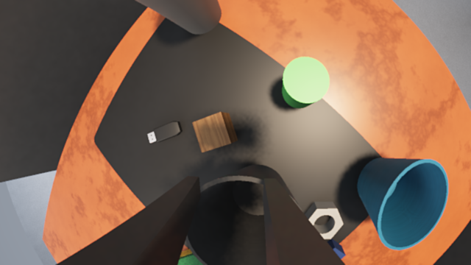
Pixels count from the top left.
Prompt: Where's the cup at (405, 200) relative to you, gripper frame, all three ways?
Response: Right: 18.6 centimeters, down: 4.9 centimeters and forward: 3.8 centimeters.

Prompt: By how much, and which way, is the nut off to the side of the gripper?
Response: Right: 10.7 centimeters.

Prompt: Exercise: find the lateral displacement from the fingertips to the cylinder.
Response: Right: 5.3 centimeters.

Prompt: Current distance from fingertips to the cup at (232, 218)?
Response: 10.0 centimeters.

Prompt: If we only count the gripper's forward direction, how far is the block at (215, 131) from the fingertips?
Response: 8.1 centimeters.

